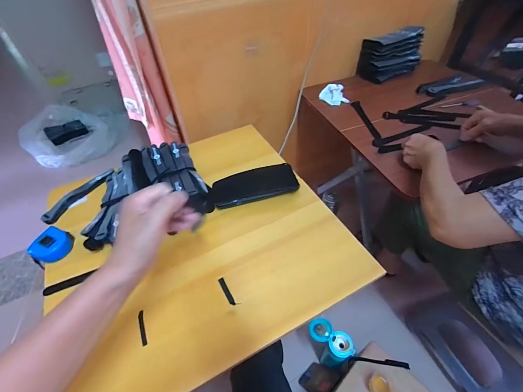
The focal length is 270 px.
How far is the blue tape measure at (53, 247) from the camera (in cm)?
56.6
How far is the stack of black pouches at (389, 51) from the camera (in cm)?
94.3
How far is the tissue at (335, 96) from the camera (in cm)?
87.1
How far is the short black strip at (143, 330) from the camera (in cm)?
46.1
